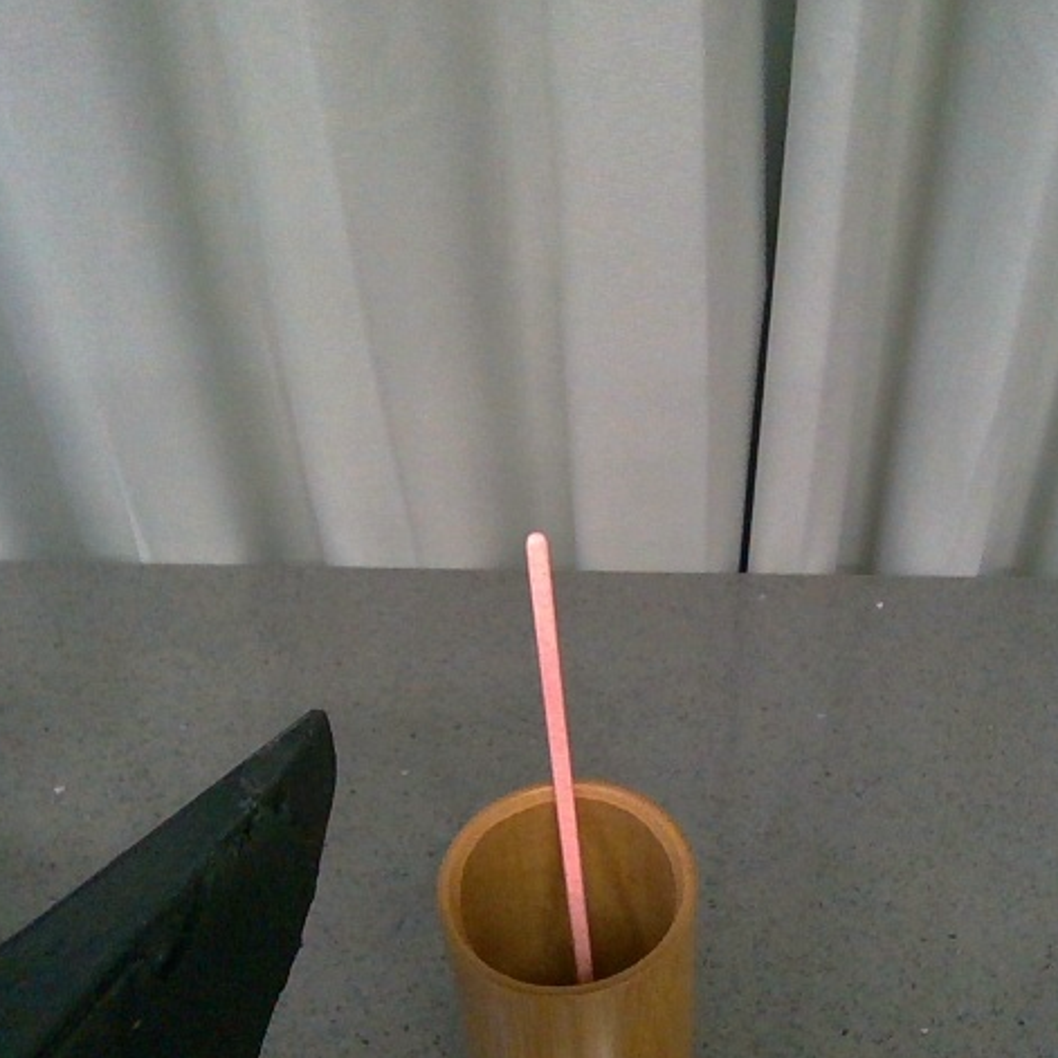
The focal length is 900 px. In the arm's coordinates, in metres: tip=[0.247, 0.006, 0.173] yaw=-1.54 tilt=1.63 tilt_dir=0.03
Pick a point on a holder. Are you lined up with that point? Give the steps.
Holder: pixel (558, 928)
Spot straight below the gripper: below the image
Gap right in the image ≈ -0.033 m
Gap up in the image ≈ 0.148 m
Image right, in the arm's axes = (cos(yaw), sin(yaw)) = (cos(-1.54), sin(-1.54)) = (0.031, -1.000)
Image up, in the arm's axes = (-sin(yaw), cos(yaw)) = (1.000, 0.031)
Move = gap right × image right + gap up × image up = -0.033 × (0.031, -1.000) + 0.148 × (1.000, 0.031) = (0.147, 0.038) m
Goal = tip + move = (0.247, 0.006) + (0.147, 0.038) = (0.394, 0.044) m
Distance to move = √(0.147² + 0.038²) = 0.152 m
Lined up (within 0.02 m)? 0.152 ≥ 0.02, so no
